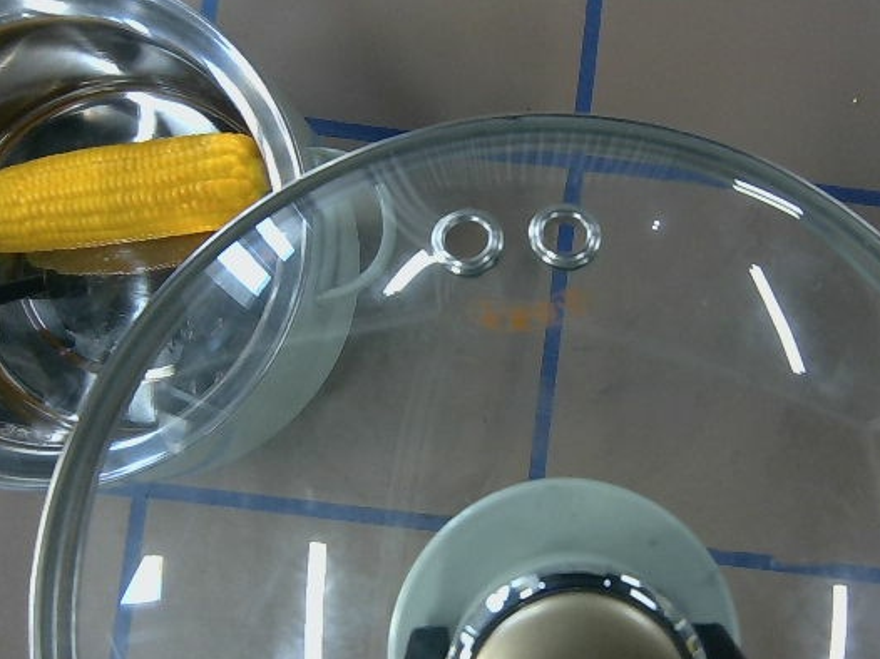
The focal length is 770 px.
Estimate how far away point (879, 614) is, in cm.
43.4
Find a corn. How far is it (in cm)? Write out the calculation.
Position in the image: (164, 186)
Endpoints: (109, 145), (122, 243)
Size in pixels = √((122 - 109)² + (243 - 145)²) = 99 px
True size ≈ 4.8 cm
Distance = focal length · true size / size in pixels = 770 · 4.8 / 99 = 37.3 cm
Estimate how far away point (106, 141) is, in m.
0.425
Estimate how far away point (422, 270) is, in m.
0.218
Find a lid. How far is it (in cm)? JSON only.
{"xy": [532, 345], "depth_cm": 45.0}
